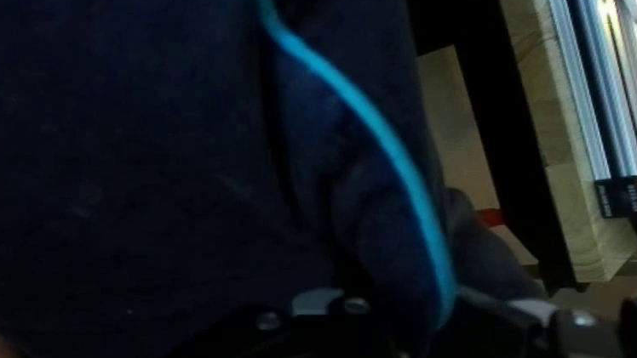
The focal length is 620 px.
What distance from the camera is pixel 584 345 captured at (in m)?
0.117

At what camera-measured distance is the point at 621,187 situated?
596mm

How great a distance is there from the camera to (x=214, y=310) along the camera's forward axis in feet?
0.557

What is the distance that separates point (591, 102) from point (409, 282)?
52.2 cm

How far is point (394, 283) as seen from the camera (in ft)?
0.482

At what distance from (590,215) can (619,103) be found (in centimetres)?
10.3

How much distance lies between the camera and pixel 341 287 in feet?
0.496

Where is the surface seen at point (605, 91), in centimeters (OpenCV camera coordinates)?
(25.4, -7.7, 59.3)

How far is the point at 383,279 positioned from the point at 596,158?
52.5 centimetres

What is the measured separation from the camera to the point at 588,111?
0.601m

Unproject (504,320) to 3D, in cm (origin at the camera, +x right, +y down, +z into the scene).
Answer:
(3.6, 2.8, 12.5)

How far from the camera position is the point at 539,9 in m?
0.572

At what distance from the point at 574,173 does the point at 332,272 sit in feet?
1.621

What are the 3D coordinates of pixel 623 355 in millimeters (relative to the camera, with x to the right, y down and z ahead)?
(55, 32, 118)

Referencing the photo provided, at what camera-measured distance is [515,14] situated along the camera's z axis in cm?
58.4

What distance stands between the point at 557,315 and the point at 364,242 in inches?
1.59

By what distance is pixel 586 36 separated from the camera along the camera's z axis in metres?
0.591

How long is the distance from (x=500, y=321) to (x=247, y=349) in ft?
0.166
